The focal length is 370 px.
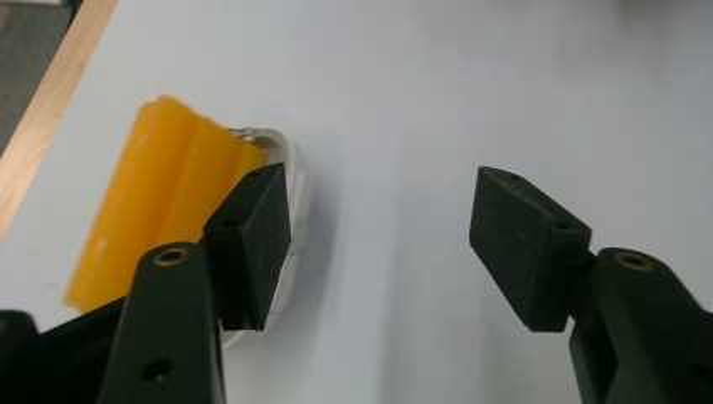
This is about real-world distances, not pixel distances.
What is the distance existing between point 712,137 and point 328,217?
10.25 inches

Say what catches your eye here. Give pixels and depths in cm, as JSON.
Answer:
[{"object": "orange block", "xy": [155, 202], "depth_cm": 17.1}]

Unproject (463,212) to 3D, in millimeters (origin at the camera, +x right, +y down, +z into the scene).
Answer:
(71, 8, 238)

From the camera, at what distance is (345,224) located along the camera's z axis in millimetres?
244

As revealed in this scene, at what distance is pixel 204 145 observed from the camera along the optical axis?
0.623 feet

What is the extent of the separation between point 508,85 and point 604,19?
99mm

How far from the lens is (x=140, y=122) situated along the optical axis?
0.177 meters

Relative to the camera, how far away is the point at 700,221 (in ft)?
0.729

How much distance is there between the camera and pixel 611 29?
0.278 meters

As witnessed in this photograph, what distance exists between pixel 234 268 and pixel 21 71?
1.809 m

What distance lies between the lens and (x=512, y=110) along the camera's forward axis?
26.1 cm

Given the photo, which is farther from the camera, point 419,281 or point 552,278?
point 419,281

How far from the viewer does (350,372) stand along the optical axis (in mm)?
213

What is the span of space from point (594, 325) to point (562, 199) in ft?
0.611

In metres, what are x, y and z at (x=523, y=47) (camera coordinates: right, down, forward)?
(0.131, -0.118, 0.279)

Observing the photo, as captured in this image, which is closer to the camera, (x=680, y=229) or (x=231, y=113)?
(x=680, y=229)

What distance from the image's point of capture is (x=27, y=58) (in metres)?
1.358

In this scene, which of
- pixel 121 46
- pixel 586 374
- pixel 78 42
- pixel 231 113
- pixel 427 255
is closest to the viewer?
pixel 586 374
